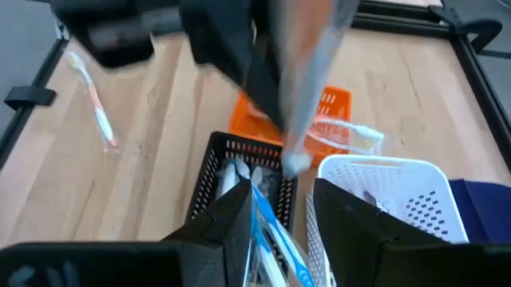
Ignoring left-right and up-down, how far ahead of the fingers along the tool axis is the toothbrush at x=77, y=63, in inches?
=> Around 12.6 inches to go.
Gripper aimed at the orange bin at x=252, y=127, within 0.9 inches?
=> No
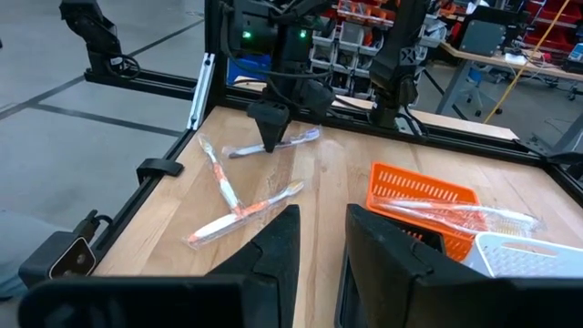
Ignoring left-right and up-down, how far ahead of the fingers along the tool axis is the toothbrush at x=223, y=224, in inches?
=> Around 8.6 inches to go.
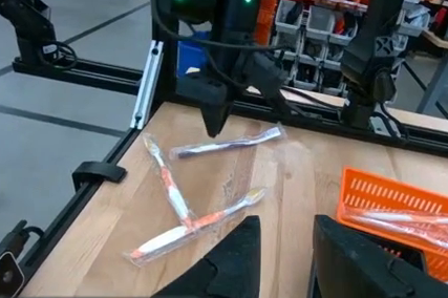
Ignoring left-right and up-down, how far ahead of the fingers along the tool axis is the orange bin at x=370, y=191, in inches?
=> Around 12.2 inches to go.
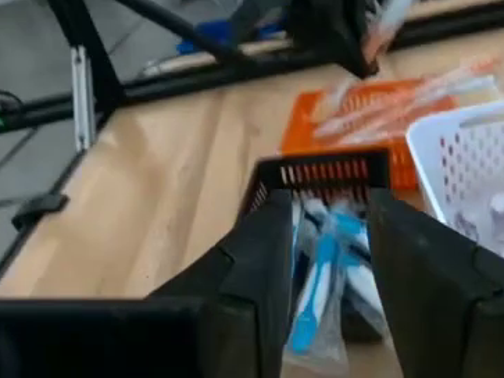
Ignoring left-right and up-down, how far ahead of the fingers along the tool axis is the toothbrush at x=317, y=288, in inches?
=> Around 4.4 inches to go.
